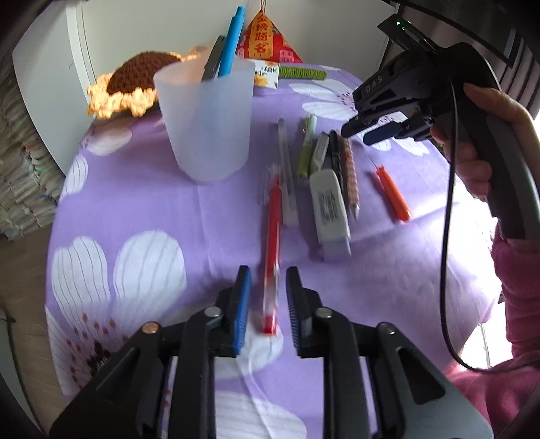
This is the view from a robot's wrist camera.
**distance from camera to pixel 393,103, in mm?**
135 millimetres

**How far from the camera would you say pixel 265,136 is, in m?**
0.219 metres

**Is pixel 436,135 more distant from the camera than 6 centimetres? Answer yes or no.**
yes

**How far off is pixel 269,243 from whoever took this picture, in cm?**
14.8 centimetres

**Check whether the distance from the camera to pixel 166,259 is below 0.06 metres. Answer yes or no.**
no

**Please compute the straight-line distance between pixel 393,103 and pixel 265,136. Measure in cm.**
14.1 centimetres

